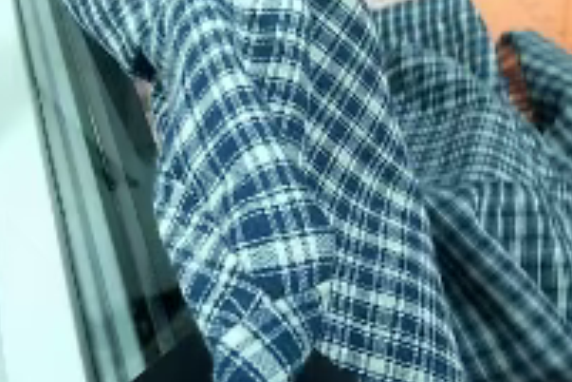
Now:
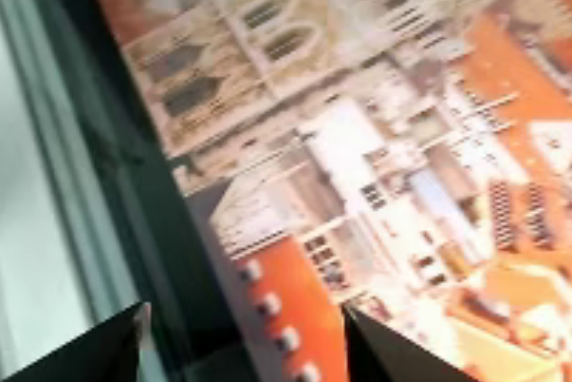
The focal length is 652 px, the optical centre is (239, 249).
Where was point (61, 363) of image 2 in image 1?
on the gripper
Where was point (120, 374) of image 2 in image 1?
on the gripper
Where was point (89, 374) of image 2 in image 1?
on the gripper
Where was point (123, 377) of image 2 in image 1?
on the gripper
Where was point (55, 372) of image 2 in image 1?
on the gripper
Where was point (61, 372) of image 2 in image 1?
on the gripper
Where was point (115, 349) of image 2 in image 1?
on the gripper
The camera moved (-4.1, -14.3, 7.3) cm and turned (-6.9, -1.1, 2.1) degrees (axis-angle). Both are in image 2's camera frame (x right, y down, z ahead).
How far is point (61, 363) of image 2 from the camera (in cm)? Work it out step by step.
Match in image 1: it moves with the camera, so can't triangulate
Depth ~ 11.2 cm
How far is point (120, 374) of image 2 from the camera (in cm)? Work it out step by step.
Match in image 1: it moves with the camera, so can't triangulate
Depth ~ 12.4 cm
